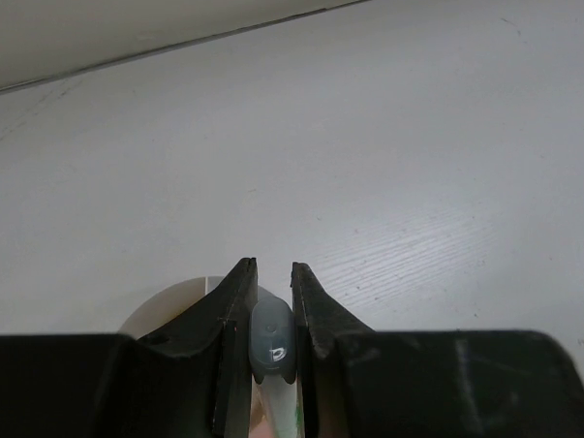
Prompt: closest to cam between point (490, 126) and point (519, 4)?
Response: point (490, 126)

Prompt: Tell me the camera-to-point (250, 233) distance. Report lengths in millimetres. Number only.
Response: 400

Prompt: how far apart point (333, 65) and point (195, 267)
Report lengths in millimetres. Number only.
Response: 335

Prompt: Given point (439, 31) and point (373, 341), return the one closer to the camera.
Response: point (373, 341)

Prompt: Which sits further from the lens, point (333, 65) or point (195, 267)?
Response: point (333, 65)

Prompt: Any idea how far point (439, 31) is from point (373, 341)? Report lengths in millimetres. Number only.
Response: 628

